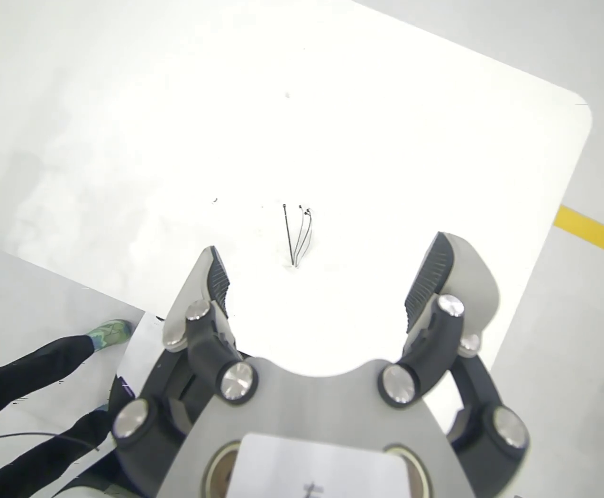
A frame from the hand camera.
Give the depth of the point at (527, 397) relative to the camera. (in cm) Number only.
46.7
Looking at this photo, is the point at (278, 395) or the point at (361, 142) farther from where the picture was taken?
point at (361, 142)
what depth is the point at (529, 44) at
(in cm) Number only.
29.4
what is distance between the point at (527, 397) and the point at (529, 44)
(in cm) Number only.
71.9
